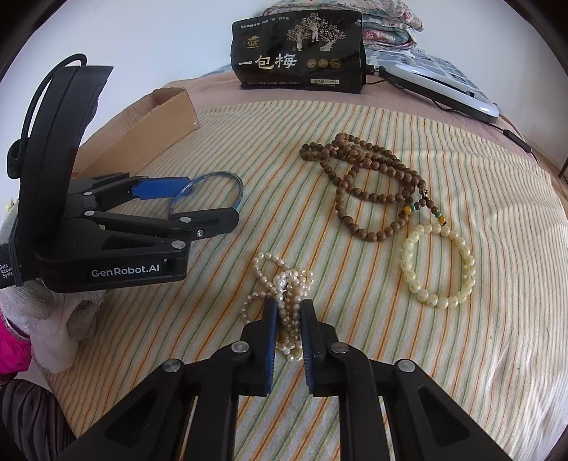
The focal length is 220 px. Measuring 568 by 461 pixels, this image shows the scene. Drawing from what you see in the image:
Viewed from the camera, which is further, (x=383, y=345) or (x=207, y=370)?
(x=383, y=345)

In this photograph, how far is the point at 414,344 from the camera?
9.4 cm

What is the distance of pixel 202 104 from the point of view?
0.35m

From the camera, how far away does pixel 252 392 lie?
57 millimetres

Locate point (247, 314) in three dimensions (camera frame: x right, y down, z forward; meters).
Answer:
(-0.021, 0.048, 0.121)

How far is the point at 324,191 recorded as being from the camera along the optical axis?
0.16 m

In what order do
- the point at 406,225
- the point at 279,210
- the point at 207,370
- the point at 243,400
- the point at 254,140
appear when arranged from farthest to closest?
the point at 254,140
the point at 279,210
the point at 406,225
the point at 243,400
the point at 207,370

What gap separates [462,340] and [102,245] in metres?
0.20

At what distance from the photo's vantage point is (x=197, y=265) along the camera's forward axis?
0.14 meters

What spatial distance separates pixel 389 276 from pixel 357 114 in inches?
8.07

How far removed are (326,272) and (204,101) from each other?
1.329 ft

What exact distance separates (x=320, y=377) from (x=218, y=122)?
309 mm

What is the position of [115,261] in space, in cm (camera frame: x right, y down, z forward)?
(-7.3, 1.2, 7.5)

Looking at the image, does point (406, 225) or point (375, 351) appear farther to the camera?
point (406, 225)

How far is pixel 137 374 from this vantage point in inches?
4.01

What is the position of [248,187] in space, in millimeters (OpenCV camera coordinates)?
(-29, -36, 179)

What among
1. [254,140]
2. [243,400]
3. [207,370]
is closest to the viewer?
[207,370]

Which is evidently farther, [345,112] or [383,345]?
[345,112]

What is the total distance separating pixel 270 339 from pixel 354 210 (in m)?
0.11

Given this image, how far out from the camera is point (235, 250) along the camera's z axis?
0.481 ft

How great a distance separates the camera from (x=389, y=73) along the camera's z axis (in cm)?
30.2

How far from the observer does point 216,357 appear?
0.211 ft

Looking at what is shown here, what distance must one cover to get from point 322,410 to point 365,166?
6.85 inches
